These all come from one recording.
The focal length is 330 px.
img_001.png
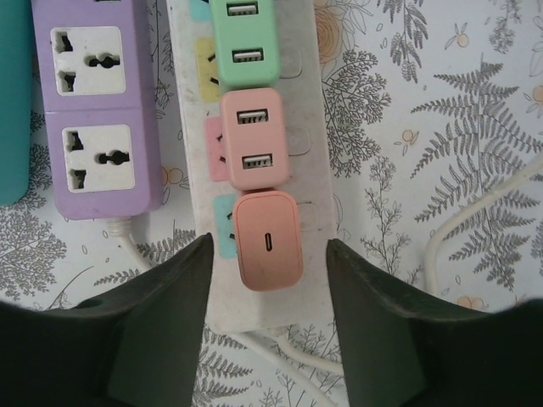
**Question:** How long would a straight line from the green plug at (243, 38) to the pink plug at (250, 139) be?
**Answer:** 40 millimetres

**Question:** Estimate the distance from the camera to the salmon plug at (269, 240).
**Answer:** 141 millimetres

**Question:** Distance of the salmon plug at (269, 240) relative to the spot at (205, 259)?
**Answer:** 27 millimetres

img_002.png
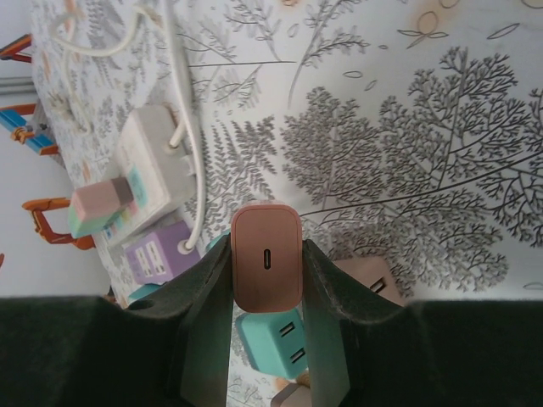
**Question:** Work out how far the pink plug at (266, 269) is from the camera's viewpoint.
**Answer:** 128 millimetres

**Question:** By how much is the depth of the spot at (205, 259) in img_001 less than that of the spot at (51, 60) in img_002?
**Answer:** 424 millimetres

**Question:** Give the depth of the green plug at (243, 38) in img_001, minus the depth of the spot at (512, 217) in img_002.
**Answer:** 24 millimetres

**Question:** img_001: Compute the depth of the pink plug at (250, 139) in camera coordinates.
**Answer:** 134 millimetres

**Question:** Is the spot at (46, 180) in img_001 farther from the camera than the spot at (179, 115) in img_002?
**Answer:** no

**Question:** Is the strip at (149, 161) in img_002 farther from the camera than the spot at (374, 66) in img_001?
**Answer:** yes

